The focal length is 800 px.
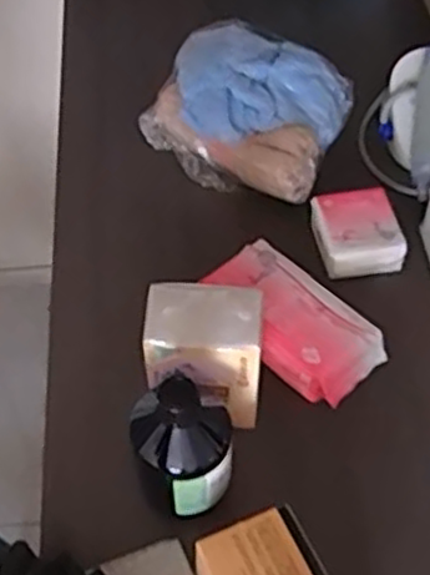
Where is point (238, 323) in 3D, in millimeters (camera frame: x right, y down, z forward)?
(18, 28, 616)

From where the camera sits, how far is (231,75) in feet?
2.728

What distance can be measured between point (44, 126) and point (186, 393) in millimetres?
836

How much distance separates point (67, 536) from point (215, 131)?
424 millimetres

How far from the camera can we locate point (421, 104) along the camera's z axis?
868mm

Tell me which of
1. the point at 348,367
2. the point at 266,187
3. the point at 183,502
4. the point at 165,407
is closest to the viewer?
the point at 165,407

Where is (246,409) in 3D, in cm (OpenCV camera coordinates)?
(2.6, 10.2, 67.4)

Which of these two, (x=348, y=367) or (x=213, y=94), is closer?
(x=348, y=367)

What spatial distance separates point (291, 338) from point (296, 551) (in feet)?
0.650

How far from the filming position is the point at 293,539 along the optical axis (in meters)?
0.579

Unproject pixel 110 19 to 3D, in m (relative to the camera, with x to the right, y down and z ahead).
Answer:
(-0.156, -0.398, 1.193)

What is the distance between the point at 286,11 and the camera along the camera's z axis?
1185 millimetres

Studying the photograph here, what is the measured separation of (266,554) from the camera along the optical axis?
571mm

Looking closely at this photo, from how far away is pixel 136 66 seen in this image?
1.195 metres

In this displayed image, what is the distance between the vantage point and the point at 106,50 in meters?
1.192

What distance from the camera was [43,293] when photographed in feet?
6.216

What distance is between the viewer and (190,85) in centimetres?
84.6

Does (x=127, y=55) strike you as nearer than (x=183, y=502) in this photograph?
No

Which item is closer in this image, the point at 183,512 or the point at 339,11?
the point at 183,512

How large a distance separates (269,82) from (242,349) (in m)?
0.345

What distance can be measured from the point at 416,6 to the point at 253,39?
336 mm

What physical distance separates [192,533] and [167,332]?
0.169 metres

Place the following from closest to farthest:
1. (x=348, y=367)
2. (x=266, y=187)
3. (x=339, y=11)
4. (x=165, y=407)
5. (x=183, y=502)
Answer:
(x=165, y=407), (x=183, y=502), (x=348, y=367), (x=266, y=187), (x=339, y=11)
